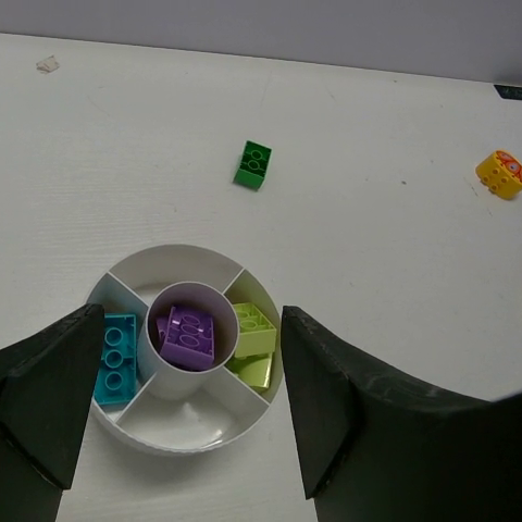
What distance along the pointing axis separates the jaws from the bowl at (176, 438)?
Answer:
Approximately 2.8 centimetres.
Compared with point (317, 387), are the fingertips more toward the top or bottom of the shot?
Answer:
The fingertips are nearer the top of the shot than point (317, 387).
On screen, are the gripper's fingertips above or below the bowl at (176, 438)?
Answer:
The gripper's fingertips appear above the bowl at (176, 438) in the frame.
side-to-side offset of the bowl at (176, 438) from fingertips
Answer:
I'd say 1.9 centimetres to the left.
